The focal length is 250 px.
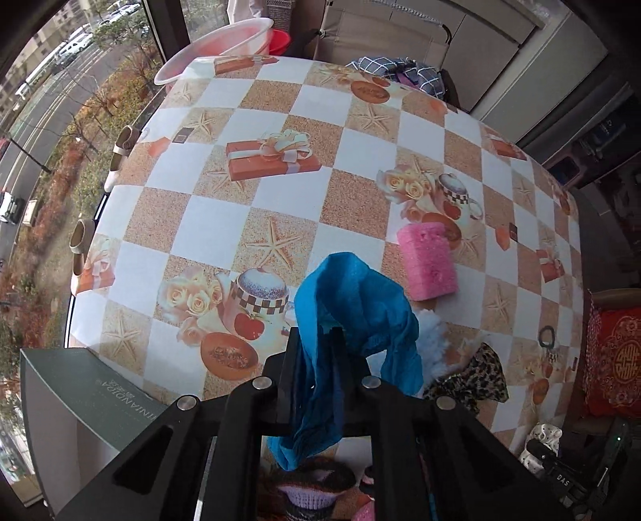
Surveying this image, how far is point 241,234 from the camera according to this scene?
0.216m

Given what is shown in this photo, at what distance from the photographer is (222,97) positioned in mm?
240

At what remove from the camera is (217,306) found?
20.3 cm

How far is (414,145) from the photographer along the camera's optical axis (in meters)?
0.251

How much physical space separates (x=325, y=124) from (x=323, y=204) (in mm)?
106

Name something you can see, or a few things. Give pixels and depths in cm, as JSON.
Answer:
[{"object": "crumpled blue cloth", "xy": [353, 305], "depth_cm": 10.5}]

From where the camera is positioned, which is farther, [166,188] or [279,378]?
[166,188]

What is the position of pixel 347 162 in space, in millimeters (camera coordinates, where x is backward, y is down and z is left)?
(-238, -116, -35)

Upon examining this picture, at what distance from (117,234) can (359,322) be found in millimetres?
261

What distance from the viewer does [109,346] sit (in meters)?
0.182

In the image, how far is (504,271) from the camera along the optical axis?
23.7 centimetres

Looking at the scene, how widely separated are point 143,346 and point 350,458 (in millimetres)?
227

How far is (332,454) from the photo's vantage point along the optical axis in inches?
7.33

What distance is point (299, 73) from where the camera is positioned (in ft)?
0.826

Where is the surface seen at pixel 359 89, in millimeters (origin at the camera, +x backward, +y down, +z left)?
(-254, -243, -59)

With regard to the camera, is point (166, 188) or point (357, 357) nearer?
point (357, 357)

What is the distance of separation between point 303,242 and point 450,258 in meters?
0.142

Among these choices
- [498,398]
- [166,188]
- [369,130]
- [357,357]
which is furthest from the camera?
[369,130]
